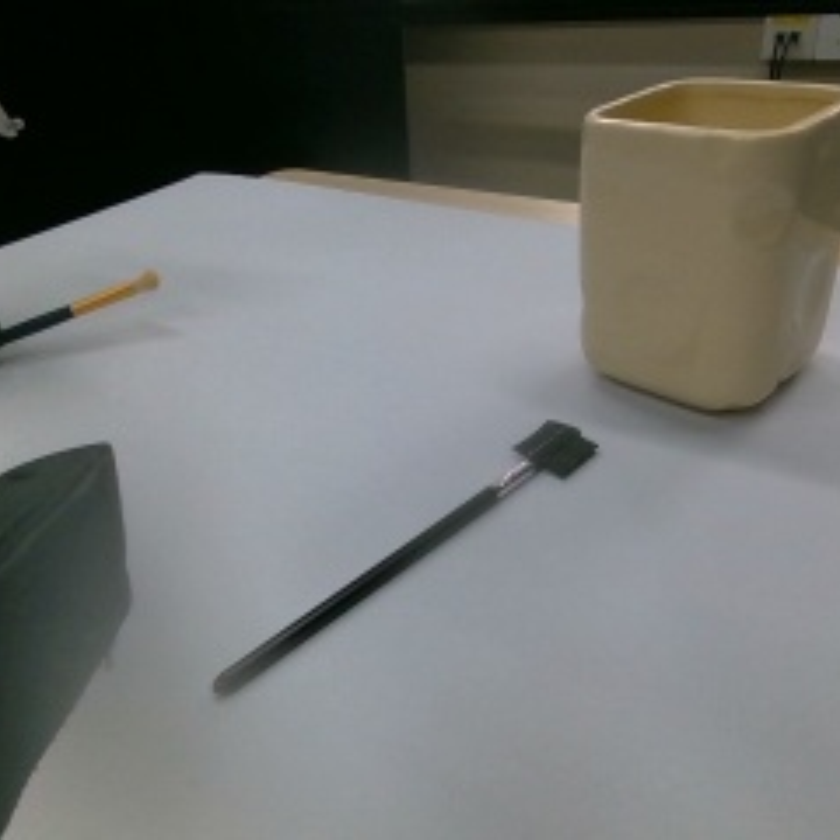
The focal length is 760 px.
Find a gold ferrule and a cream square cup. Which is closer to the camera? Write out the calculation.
Gold ferrule: pixel (106, 299), depth ≈ 43.3 cm
Cream square cup: pixel (708, 239), depth ≈ 26.2 cm
Comparison: 26.2 < 43.3
Closer to the camera: cream square cup
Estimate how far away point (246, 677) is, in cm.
21.8
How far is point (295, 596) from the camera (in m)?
0.243
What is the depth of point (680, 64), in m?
1.430
